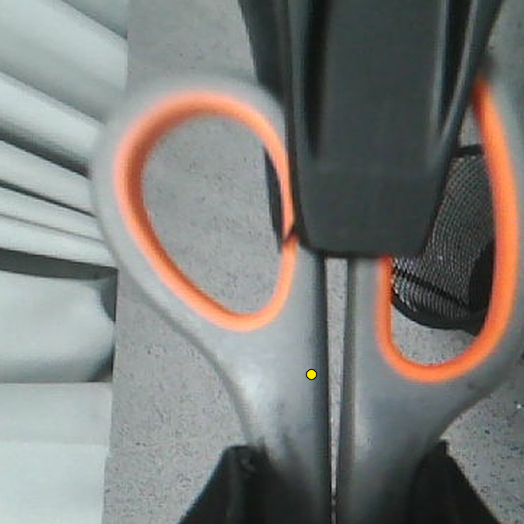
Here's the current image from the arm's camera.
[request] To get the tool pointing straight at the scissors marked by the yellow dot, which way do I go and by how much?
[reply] 0.2 in left / 1.0 in up
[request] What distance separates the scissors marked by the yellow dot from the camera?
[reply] 4.1 in
